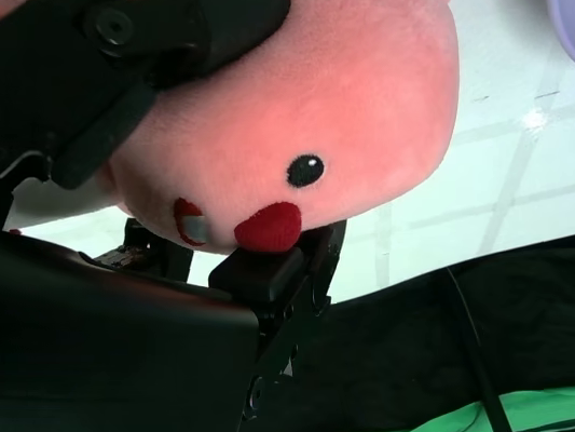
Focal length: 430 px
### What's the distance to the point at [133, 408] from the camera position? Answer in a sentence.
As far as I can tell, the point at [133, 408] is 2.8 inches from the camera.

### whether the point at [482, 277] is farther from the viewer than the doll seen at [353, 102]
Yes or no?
yes

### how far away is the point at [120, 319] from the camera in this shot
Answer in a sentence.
The image puts the point at [120, 319] at a depth of 2.6 inches.

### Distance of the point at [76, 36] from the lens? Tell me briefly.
The depth of the point at [76, 36] is 2.6 inches.

